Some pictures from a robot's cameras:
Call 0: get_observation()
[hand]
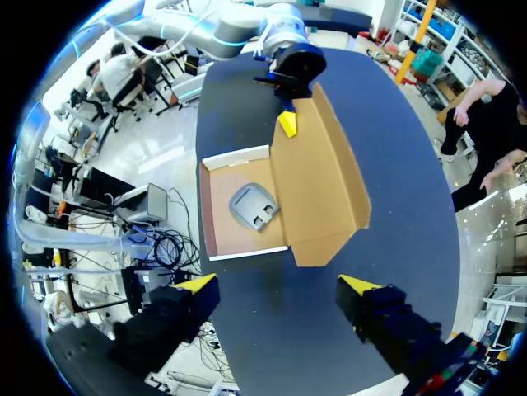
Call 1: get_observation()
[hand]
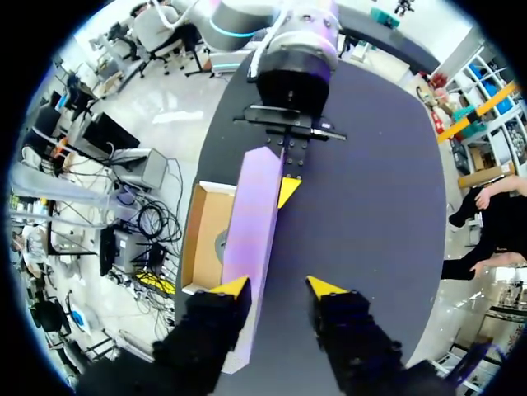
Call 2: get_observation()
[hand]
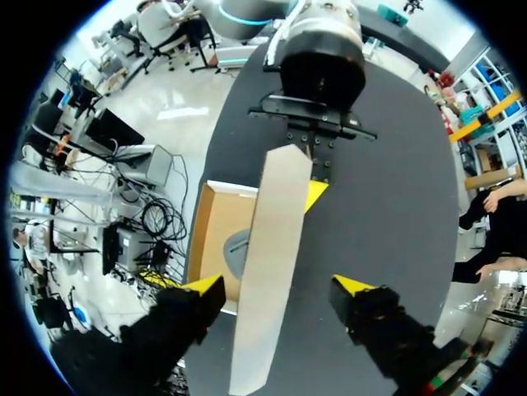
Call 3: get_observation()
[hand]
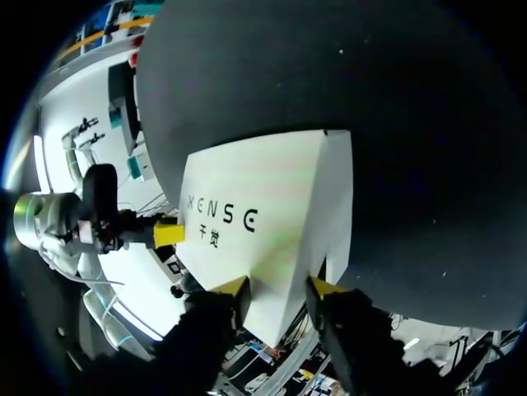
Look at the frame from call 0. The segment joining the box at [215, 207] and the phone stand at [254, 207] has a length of 0.090m.
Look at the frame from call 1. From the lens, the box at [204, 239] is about 0.303m away.
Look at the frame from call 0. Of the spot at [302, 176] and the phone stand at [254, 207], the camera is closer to the spot at [302, 176].
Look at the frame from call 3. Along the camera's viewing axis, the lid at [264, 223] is 0.106m out.
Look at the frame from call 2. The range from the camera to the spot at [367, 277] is 0.278m.
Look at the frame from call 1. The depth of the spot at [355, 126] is 0.351m.
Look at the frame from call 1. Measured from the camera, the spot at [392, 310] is 0.294m away.
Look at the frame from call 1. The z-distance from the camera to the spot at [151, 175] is 0.852m.
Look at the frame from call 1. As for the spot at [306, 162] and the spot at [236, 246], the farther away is the spot at [306, 162].
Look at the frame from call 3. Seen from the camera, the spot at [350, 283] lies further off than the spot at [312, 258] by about 0.086m.
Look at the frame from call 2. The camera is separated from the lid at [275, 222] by 0.096m.
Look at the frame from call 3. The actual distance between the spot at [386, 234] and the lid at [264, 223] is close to 0.109m.
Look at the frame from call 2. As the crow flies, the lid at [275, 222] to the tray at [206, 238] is 0.226m.
